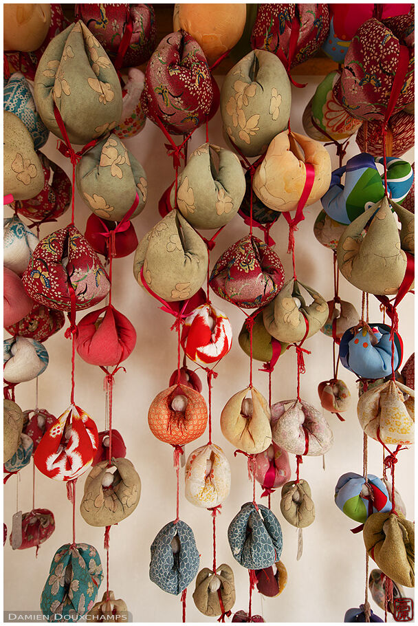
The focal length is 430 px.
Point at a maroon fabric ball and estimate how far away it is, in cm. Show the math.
Position in the image: (178, 84)
Edge pixels: (177, 134), (178, 32)
Span in pixels = √((178 - 177)² + (134 - 32)²) = 102 px
Actual span ≈ 7.8 cm
Depth = focal length × actual span / span in pixels = 430 × 7.8 / 102 = 32.9 cm
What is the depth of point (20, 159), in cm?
32.7
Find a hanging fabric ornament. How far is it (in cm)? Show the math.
Position in the image: (78, 87)
Edge pixels: (67, 27), (86, 142)
Span in pixels = √((86 - 67)² + (142 - 27)²) = 117 px
Actual span ≈ 8.7 cm
Depth = focal length × actual span / span in pixels = 430 × 8.7 / 117 = 32.0 cm
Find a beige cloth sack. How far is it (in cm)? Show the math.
Position in the image: (377, 248)
Edge pixels: (363, 290), (392, 201)
Span in pixels = √((392 - 363)² + (290 - 201)²) = 94 px
Actual span ≈ 7.0 cm
Depth = focal length × actual span / span in pixels = 430 × 7.0 / 94 = 32.0 cm
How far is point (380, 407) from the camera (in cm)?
34.2
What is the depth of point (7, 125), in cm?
32.9
